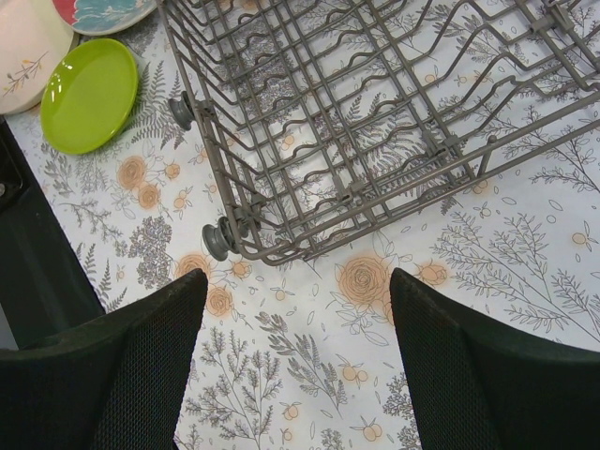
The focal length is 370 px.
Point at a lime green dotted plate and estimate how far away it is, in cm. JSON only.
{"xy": [88, 98], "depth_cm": 45.7}
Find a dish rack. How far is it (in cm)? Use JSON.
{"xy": [347, 116], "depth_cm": 34.5}
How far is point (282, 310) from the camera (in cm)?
33.3
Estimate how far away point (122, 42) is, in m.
0.464
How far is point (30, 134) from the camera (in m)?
0.490
